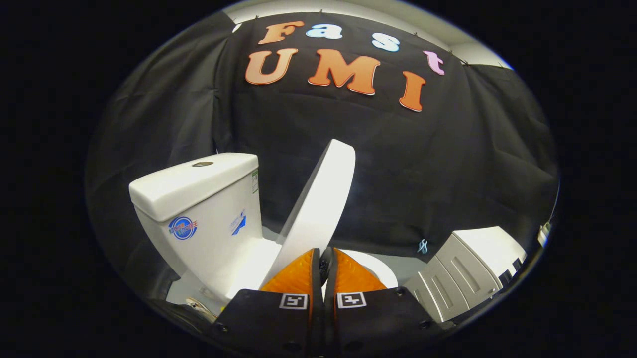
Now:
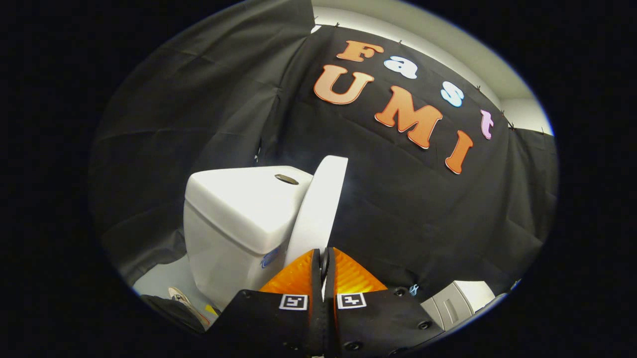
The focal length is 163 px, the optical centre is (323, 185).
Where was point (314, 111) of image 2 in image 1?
[252, 96]
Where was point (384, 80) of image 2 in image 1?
[309, 47]
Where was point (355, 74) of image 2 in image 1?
[279, 52]
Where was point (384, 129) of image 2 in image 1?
[322, 89]
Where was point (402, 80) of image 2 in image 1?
[327, 42]
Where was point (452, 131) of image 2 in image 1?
[396, 73]
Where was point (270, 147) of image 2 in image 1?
[228, 143]
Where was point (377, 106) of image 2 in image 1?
[308, 71]
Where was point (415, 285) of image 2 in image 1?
[423, 240]
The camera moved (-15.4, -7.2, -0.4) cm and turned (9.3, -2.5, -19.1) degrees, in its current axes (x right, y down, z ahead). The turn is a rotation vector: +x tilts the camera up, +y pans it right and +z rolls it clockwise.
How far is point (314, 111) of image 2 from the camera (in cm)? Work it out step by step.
Same point in image 1: (252, 96)
Lens distortion: too large to triangulate
Depth by eye: about 96.0 cm
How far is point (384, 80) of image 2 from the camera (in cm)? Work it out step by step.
Same point in image 1: (309, 47)
Lens distortion: too large to triangulate
Depth by eye: about 82.9 cm
